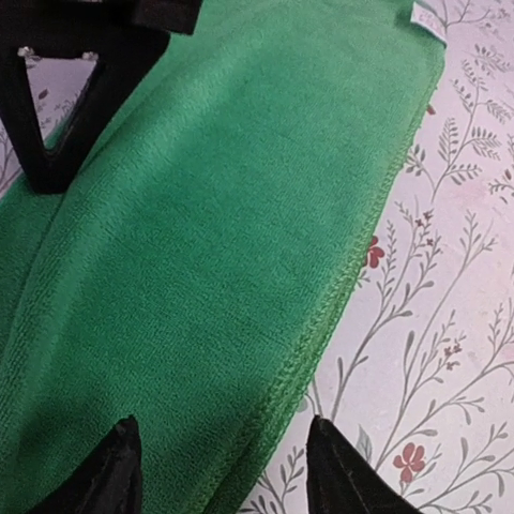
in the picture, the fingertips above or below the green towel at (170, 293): below
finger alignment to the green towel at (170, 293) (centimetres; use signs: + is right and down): [-1.9, -1.8]
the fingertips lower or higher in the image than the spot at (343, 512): higher
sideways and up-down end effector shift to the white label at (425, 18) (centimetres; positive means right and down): [12.9, -14.6]
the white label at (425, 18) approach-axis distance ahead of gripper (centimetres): 16.2
